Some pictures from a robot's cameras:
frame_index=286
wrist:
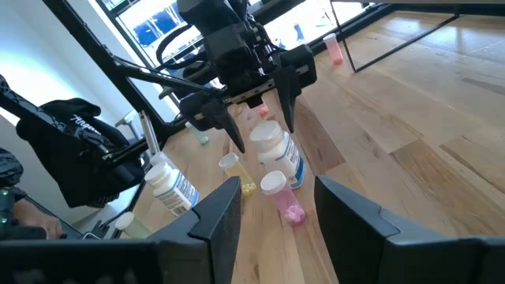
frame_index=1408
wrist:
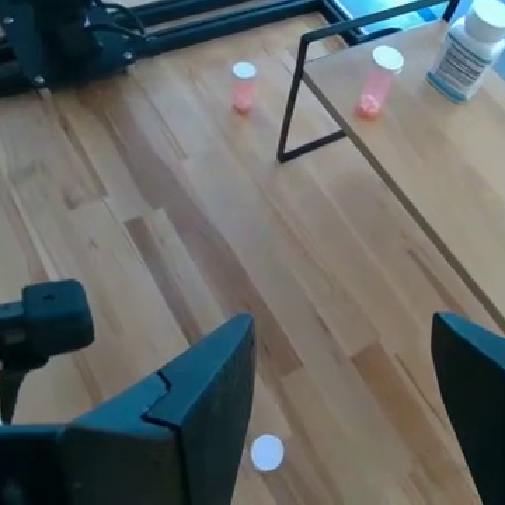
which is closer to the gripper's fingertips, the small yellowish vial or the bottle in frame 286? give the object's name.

bottle

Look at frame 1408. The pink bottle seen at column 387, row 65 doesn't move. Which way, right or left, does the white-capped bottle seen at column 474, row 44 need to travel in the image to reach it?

left

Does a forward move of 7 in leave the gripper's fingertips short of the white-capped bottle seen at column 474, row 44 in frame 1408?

yes

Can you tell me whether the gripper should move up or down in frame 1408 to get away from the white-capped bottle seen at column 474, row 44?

down

